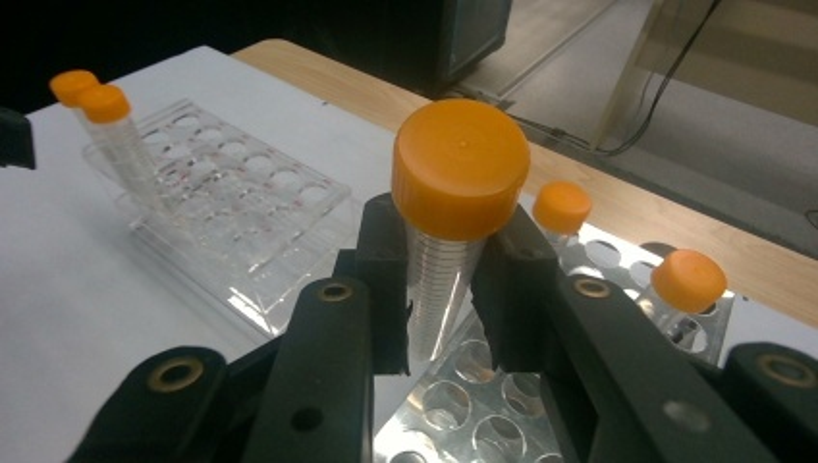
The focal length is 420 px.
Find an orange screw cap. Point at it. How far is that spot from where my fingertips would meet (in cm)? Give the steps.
Where the fingertips would meet: at (441, 263), depth ~ 11.2 cm
Orange screw cap: at (103, 101), depth ~ 21.0 cm
Forward = object depth - fingertip depth = 21.0 - 11.2 = 9.8 cm
Right of the fingertips ~ -16.3 cm
Down from the fingertips ~ -7.5 cm
Distance = sqrt(forward**2 + right**2 + down**2) = sqrt(9.8**2 + (-16.3)**2 + (-7.5)**2) = 20.4 cm
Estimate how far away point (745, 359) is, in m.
0.061
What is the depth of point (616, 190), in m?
0.400
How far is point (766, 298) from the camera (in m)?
0.322
